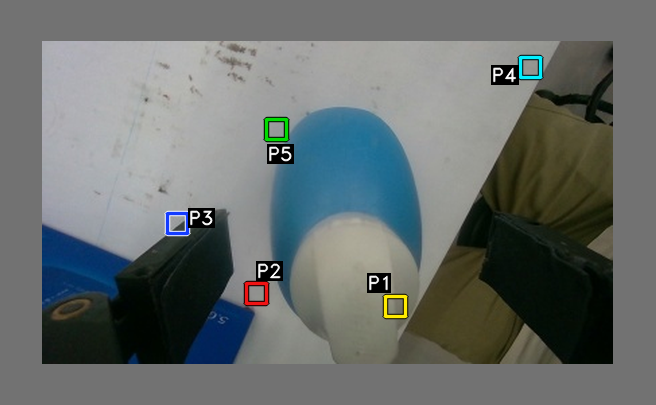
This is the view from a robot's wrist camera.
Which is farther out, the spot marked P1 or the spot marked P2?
spot marked P2
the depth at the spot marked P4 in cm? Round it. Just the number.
24
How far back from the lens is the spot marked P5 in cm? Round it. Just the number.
25
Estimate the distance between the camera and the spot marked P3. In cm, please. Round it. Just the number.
26
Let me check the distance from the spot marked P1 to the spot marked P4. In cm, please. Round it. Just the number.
27
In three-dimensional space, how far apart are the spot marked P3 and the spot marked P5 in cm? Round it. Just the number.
12
